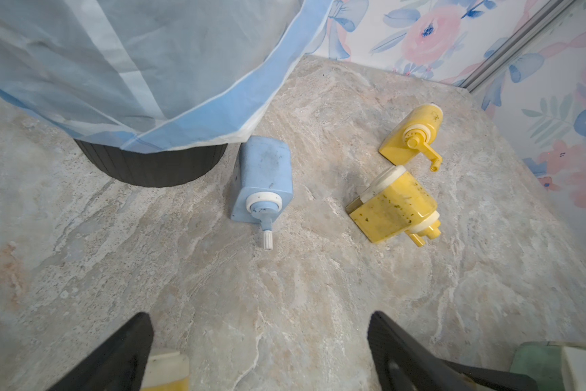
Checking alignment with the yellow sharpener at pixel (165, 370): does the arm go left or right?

Left

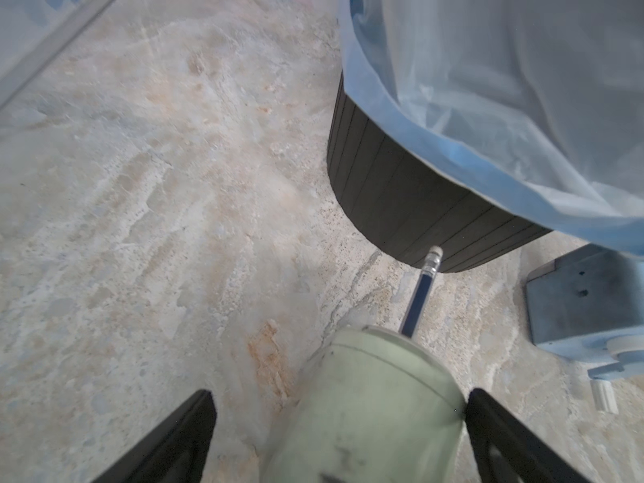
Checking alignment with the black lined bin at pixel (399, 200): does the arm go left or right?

Right

